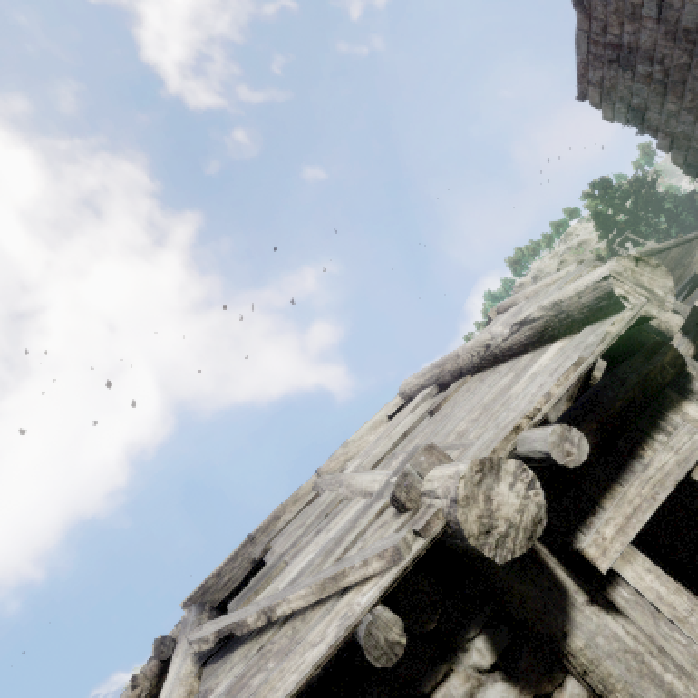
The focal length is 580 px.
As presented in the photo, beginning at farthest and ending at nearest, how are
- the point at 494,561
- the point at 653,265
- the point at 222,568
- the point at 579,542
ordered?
the point at 222,568 → the point at 653,265 → the point at 579,542 → the point at 494,561

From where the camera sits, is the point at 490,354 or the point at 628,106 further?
the point at 628,106

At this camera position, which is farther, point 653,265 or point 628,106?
point 628,106

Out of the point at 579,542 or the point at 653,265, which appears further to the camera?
the point at 653,265

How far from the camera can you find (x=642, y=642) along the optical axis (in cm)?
355

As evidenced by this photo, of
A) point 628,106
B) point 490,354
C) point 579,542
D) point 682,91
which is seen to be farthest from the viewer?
point 628,106

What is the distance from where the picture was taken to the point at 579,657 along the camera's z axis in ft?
11.8

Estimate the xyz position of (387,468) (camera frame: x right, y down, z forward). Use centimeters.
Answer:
(46, 128, 664)

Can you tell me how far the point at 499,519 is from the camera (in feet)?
11.3

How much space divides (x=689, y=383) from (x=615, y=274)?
111cm

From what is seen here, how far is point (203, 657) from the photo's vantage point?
228 inches

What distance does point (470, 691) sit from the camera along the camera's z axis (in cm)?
371

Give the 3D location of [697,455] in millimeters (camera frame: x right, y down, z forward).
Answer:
(2578, 762, 4209)

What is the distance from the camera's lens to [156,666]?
8844mm

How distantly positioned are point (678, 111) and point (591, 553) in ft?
41.8

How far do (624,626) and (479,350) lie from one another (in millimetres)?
3717

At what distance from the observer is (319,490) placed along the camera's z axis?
8.92 meters

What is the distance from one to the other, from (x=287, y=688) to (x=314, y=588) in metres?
0.84

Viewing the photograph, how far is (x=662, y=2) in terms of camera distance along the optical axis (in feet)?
34.9

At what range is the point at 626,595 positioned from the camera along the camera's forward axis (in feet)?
12.9

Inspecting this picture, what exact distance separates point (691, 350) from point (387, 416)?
4732mm

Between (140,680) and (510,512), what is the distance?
7.37m

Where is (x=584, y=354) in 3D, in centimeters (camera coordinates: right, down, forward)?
(175, 2, 417)
